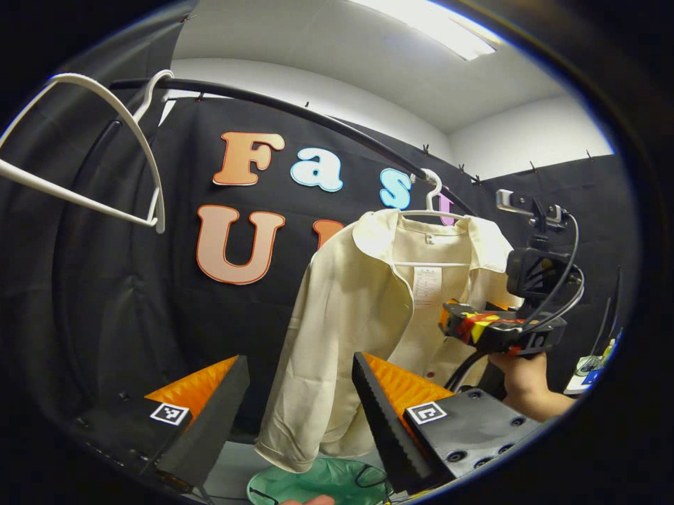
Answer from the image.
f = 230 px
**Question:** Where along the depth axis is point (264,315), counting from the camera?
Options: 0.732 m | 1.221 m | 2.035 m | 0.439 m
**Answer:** 0.732 m

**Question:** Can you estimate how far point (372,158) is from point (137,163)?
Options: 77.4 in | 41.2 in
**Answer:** 41.2 in

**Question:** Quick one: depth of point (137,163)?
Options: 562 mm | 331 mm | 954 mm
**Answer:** 562 mm

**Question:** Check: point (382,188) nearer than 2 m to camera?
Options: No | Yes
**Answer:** Yes

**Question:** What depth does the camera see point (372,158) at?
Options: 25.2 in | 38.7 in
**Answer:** 38.7 in

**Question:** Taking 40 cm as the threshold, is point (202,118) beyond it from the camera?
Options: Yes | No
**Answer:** Yes

